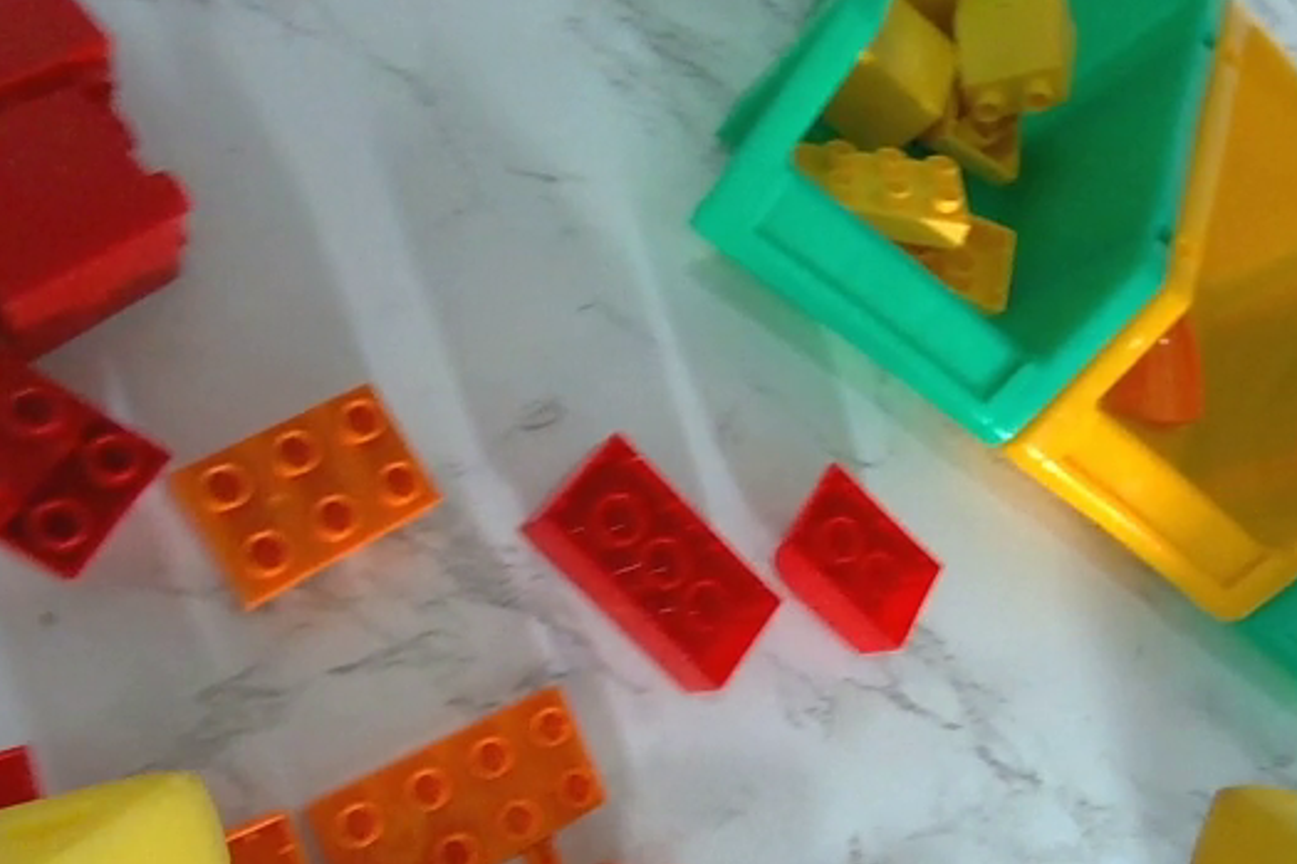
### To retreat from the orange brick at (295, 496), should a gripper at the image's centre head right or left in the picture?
right

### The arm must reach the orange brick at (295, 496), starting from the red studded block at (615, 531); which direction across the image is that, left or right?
left

